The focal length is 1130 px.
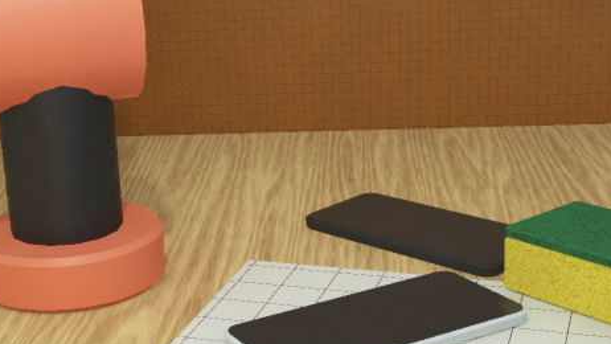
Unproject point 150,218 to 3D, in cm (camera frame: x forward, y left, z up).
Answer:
(71.3, 9.9, -3.0)

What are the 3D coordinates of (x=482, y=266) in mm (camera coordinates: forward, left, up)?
(696, -106, -57)

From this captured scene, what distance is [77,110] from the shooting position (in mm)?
652

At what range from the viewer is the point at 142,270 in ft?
2.221

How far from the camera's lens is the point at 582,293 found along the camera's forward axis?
2.083ft

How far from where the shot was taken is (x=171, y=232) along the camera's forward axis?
2.599 ft

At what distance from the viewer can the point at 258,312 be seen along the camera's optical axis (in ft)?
2.141

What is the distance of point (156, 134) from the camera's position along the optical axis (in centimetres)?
105.4

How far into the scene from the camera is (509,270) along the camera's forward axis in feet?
2.201

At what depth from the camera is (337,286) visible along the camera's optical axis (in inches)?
27.09

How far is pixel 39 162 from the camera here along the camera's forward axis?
2.147 feet

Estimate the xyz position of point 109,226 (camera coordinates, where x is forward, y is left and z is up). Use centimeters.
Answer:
(68.5, 12.0, -3.4)
